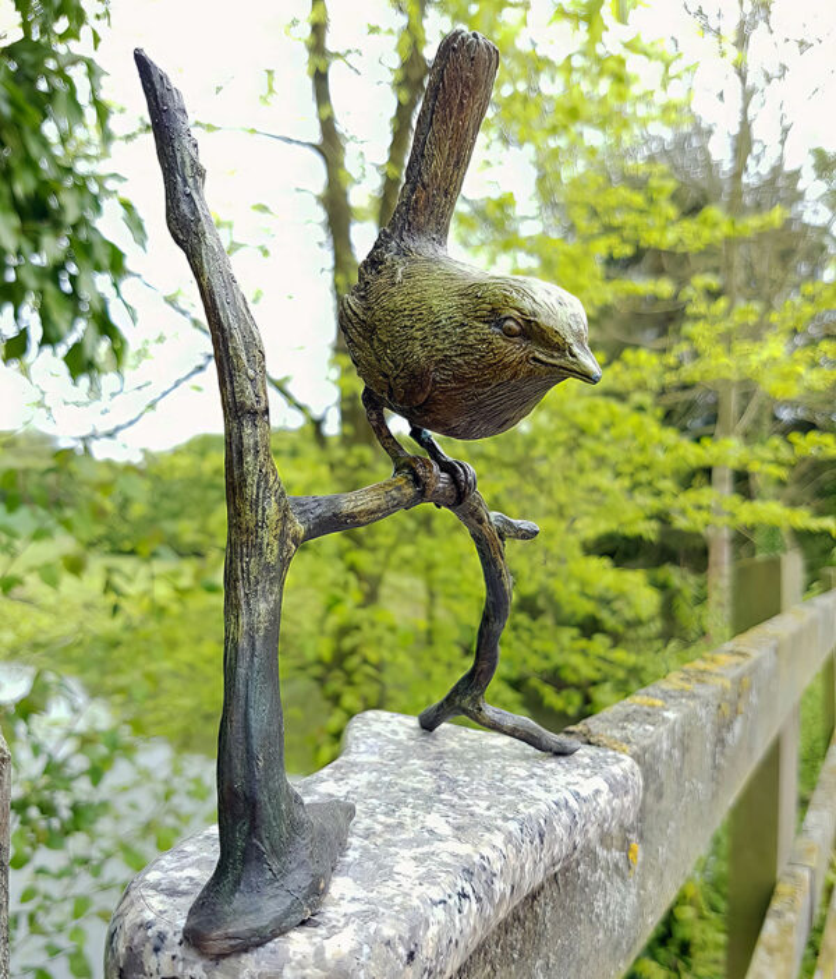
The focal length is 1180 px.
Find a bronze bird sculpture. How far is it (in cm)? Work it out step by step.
Location: (447, 301)
Edge pixels: (443, 42), (460, 498)
Span in the image = sqrt((460 - 443)^2 + (498 - 42)^2) = 456 px
Real span: about 12.8 cm
Distance = focal length * real span / span in the image = 1180 * 12.8 / 456 = 33.1 cm
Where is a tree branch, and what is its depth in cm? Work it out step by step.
Location: (254, 580)
Edge pixels: (142, 57), (275, 929)
Span in the image = sqrt((275 - 142)^2 + (929 - 57)^2) = 882 px
Real span: about 21.3 cm
Distance = focal length * real span / span in the image = 1180 * 21.3 / 882 = 28.5 cm
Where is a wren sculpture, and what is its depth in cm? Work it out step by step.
Location: (407, 373)
Edge pixels: (254, 944), (456, 31)
Span in the image = sqrt((456 - 254)^2 + (944 - 31)^2) = 935 px
Real span: about 24.8 cm
Distance = focal length * real span / span in the image = 1180 * 24.8 / 935 = 31.3 cm
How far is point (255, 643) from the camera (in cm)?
28.4
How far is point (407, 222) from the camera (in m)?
0.359
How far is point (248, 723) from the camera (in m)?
0.283
